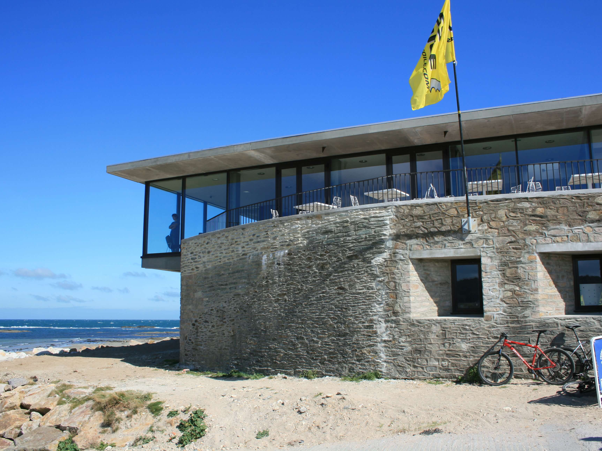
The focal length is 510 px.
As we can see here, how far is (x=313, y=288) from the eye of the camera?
448 inches

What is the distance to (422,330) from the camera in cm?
997

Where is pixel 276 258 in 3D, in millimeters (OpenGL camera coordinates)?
(-589, -802, -12244)

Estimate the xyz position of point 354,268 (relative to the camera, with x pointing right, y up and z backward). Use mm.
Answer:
(1146, -924, -10852)

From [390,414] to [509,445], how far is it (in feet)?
7.34

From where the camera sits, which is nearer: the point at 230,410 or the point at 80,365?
the point at 230,410

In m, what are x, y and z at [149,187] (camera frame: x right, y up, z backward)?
(-5.08, 1.27, -17.17)

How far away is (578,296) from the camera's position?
9.78m

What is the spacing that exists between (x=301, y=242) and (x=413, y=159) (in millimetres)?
4084

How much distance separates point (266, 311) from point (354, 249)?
2.75 meters

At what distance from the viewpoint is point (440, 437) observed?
22.2 ft

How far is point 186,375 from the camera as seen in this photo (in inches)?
512

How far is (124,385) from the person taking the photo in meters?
12.0

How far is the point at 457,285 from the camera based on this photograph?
10649 millimetres

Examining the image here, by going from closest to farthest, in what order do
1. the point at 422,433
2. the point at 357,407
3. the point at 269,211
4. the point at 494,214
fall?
the point at 422,433 < the point at 357,407 < the point at 494,214 < the point at 269,211

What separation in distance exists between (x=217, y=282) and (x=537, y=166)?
851 centimetres

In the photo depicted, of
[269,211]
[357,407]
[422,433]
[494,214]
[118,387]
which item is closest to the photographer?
[422,433]

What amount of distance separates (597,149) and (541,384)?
6.32 meters

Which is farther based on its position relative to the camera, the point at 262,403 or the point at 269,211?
the point at 269,211

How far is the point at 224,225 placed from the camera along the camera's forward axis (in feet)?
50.5

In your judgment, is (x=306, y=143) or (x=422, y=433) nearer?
(x=422, y=433)

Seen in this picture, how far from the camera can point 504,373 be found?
9.16m

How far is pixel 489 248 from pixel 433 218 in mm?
1257
